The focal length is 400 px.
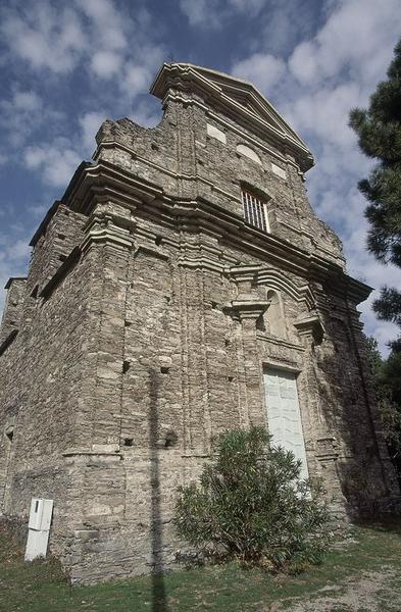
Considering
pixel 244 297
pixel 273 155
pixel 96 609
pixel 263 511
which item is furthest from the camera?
pixel 273 155

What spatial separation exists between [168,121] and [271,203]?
435 cm

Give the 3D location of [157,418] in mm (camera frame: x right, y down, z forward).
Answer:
(-832, 2188, 7676)

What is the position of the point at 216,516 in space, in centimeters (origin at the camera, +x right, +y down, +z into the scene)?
(26, 331, 622)

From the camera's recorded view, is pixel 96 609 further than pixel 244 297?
No

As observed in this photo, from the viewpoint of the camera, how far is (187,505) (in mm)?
6391

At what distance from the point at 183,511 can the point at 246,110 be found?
1336 centimetres

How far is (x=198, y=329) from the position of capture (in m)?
9.01

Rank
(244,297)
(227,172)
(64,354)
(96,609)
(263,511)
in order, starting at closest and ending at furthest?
(96,609) < (263,511) < (64,354) < (244,297) < (227,172)

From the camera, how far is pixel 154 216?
9.83 metres

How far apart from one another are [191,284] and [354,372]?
263 inches

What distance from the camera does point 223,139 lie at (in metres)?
13.4

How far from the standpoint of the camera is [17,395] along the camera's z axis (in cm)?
1127

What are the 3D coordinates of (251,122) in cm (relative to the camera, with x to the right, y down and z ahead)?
(192, -689, 1488)

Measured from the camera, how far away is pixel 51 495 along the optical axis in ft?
23.0

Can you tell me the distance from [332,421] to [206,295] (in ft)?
17.2

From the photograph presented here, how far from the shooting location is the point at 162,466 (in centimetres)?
730

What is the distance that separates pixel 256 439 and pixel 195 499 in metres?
1.41

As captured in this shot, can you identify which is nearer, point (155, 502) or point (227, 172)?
point (155, 502)

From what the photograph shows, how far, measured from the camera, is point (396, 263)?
9492mm

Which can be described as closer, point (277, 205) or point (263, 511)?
point (263, 511)

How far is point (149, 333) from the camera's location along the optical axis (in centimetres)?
840

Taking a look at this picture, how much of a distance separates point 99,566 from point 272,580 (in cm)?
253
